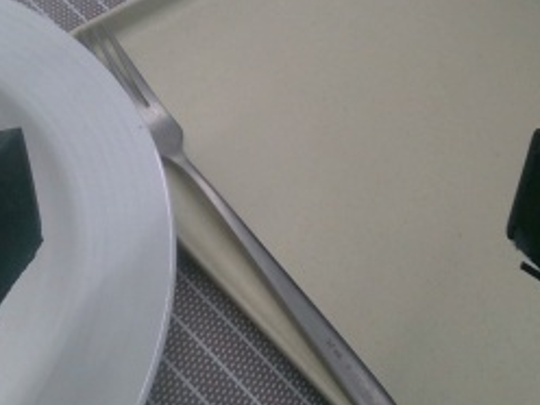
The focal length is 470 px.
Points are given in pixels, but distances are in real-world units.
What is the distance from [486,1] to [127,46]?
0.223 metres

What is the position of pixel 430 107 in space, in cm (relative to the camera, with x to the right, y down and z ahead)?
(8.1, -4.8, 24.4)

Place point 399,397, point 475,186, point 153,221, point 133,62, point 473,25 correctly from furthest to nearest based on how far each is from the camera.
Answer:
point 473,25, point 475,186, point 133,62, point 399,397, point 153,221

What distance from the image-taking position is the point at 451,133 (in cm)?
24.1

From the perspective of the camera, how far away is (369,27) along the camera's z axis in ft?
0.838

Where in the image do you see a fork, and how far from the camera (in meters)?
[260, 266], 0.183 meters

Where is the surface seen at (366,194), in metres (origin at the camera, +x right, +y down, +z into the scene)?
(0.042, -0.003, 0.212)

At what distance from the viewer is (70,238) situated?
15.0 centimetres

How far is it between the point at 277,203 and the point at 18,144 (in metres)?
0.128

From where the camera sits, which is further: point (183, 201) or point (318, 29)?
point (318, 29)

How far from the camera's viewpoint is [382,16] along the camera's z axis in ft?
0.860

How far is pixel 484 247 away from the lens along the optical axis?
0.719ft

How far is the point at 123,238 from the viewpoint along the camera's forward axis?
0.148m

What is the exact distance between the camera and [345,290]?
7.55 inches

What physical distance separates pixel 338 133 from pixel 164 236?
10.5cm

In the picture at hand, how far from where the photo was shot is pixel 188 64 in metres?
0.214

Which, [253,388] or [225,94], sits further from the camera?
[225,94]
